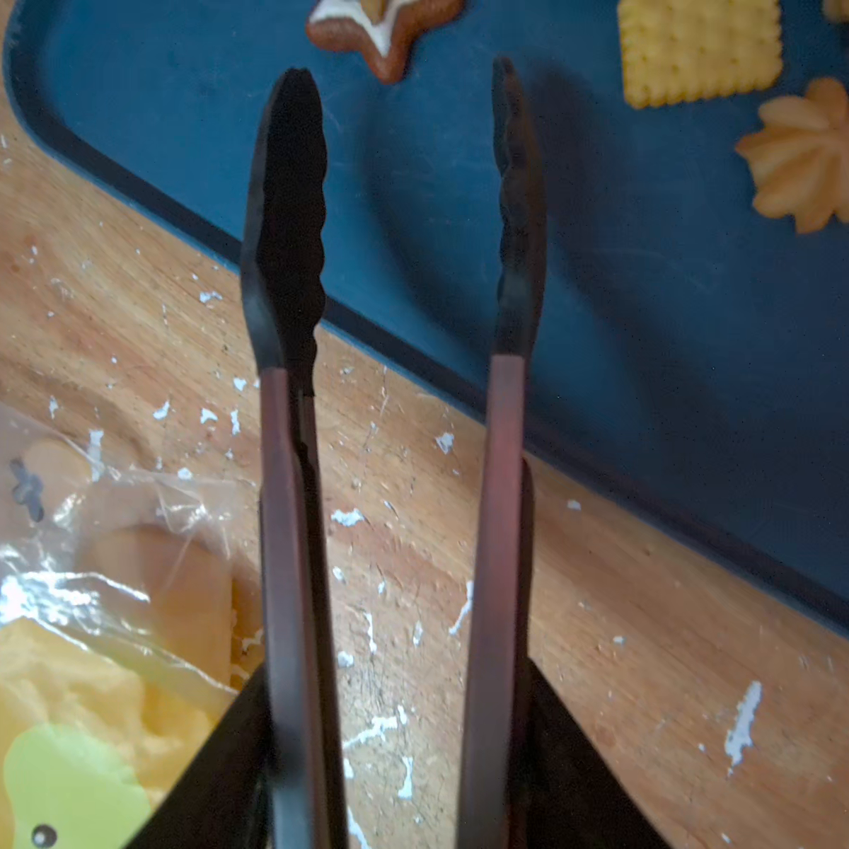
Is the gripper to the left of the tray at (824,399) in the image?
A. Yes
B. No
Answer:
A. Yes
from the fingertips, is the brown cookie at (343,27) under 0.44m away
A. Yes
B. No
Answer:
A. Yes
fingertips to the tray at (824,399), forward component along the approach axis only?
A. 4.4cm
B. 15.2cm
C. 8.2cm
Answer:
C. 8.2cm
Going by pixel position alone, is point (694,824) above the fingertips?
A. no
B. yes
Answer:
A. no
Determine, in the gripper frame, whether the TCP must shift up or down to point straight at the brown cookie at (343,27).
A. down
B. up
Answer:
B. up
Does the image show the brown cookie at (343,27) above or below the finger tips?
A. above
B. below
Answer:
A. above
